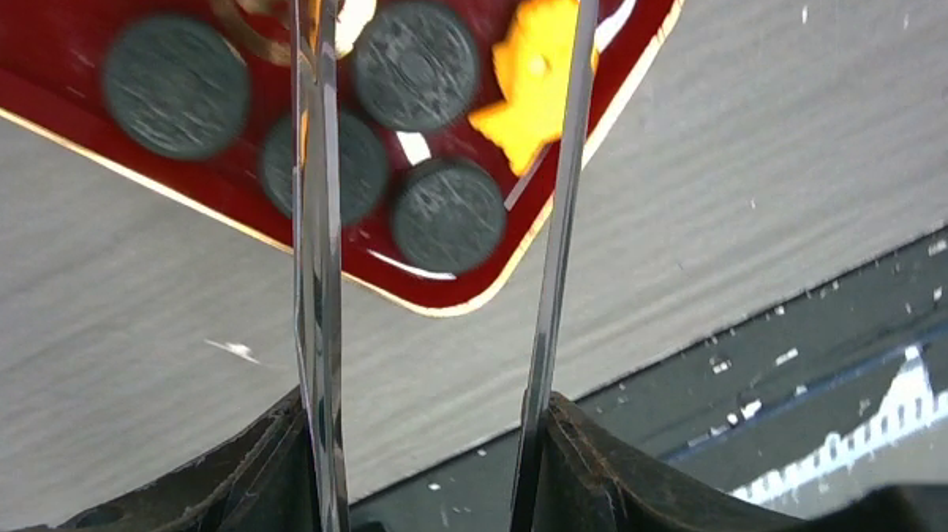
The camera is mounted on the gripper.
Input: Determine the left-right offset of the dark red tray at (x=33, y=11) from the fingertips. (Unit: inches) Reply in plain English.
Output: Approximately 5.0 inches left.
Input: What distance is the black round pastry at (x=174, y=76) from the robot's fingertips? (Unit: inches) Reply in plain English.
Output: Close to 5.5 inches.
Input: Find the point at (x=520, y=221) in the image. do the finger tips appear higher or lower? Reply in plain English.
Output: In the image, the finger tips appear lower than the point at (x=520, y=221).
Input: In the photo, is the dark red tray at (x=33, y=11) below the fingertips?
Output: No.
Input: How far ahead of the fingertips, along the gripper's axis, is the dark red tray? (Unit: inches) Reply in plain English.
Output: About 4.7 inches.
